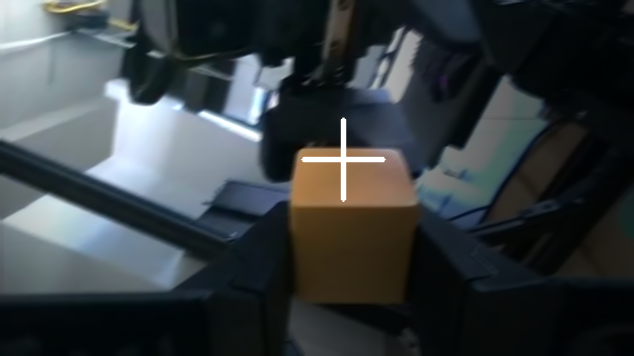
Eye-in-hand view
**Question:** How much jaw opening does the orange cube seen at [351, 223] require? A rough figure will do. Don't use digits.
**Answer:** twenty-nine millimetres

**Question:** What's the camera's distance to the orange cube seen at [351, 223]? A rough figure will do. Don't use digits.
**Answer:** eighty-five millimetres

